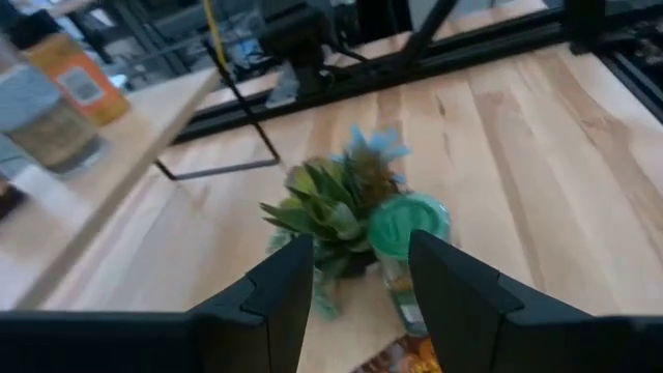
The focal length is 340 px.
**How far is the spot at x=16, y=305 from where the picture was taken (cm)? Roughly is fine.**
~19 cm

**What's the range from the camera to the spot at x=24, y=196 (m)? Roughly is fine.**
~0.29 m

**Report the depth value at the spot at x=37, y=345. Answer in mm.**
~35 mm

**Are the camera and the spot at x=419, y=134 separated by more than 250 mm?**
yes

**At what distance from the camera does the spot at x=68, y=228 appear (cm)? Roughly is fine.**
~23 cm

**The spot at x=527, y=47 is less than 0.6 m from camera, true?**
yes

